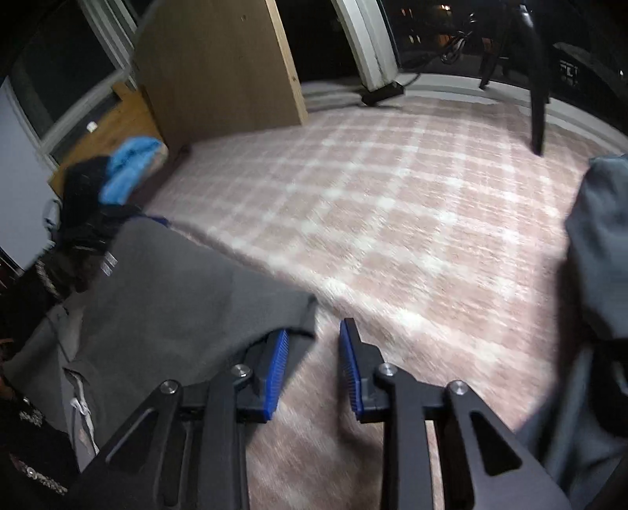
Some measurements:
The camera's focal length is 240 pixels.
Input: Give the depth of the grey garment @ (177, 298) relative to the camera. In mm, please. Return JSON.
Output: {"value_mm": 146}
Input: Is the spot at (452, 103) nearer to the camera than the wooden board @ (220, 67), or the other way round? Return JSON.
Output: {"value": "spot at (452, 103)"}
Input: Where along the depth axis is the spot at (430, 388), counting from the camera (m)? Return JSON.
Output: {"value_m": 0.071}
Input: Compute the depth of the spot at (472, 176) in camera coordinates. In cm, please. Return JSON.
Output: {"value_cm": 15.0}
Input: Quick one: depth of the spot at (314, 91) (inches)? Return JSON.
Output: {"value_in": 14.5}
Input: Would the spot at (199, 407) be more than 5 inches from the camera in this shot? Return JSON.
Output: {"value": false}
